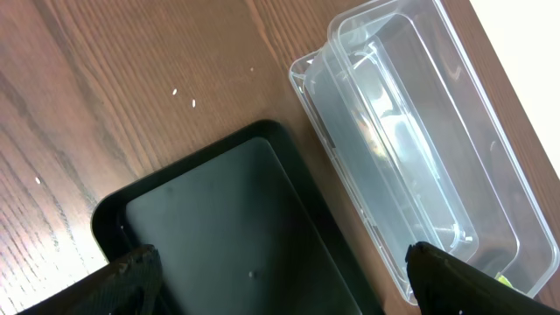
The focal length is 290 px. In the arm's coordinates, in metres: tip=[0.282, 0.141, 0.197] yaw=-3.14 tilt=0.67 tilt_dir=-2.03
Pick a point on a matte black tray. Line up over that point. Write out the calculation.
Matte black tray: at (228, 210)
Going straight down, the gripper lands at: (214, 216)
Gap right in the picture ~ 0.015 m
Gap up in the picture ~ 0.007 m
Picture right, in the arm's axes = (cos(yaw), sin(yaw)) = (cos(-3.14), sin(-3.14)) = (-1.000, -0.002)
Picture up, in the arm's axes = (-sin(yaw), cos(yaw)) = (0.002, -1.000)
Move = gap right * picture right + gap up * picture up = 0.015 * (-1.000, -0.002) + 0.007 * (0.002, -1.000) = (-0.015, -0.007) m
New position = tip + move = (0.282, 0.141) + (-0.015, -0.007) = (0.267, 0.134) m
Length of the move = sqrt((-0.015)**2 + (-0.007)**2) = 0.017 m
Lined up already (within 0.02 m)? 0.017 < 0.02, so yes
